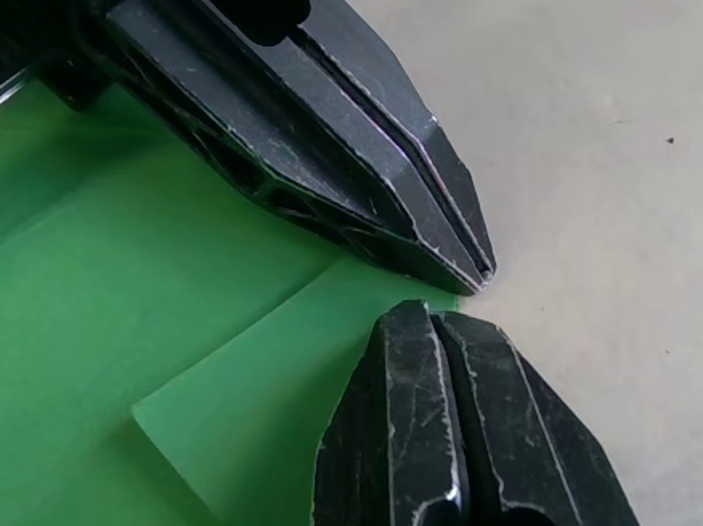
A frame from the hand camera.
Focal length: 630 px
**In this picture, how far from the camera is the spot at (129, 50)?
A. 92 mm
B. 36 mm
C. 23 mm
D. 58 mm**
A

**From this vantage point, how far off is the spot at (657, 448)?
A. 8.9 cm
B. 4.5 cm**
A

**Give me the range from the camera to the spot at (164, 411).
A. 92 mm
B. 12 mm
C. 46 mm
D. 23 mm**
A

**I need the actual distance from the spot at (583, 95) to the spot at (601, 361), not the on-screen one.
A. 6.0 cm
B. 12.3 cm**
A

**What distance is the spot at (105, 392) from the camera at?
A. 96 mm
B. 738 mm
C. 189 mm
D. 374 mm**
A

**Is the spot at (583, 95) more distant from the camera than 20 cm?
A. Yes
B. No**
B

